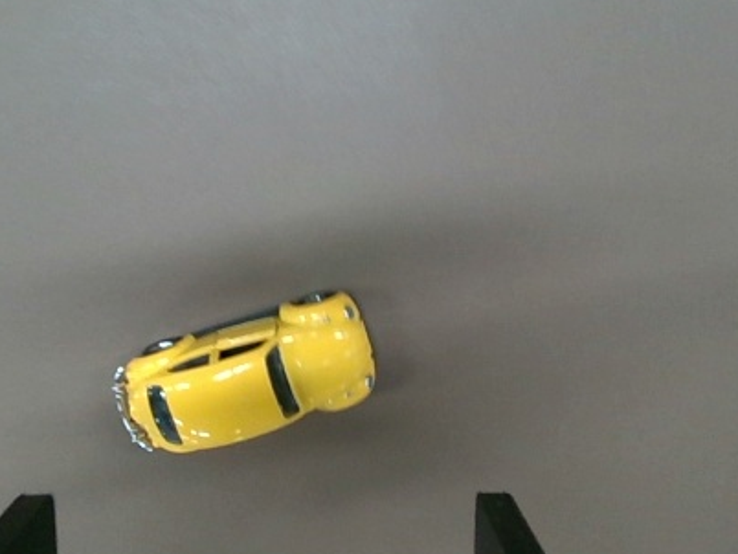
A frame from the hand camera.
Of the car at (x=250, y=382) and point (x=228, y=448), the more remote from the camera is point (x=228, y=448).
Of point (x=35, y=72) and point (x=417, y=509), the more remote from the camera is point (x=417, y=509).
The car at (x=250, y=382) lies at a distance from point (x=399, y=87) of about 5 inches.
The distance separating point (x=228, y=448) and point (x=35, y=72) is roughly 7 inches.
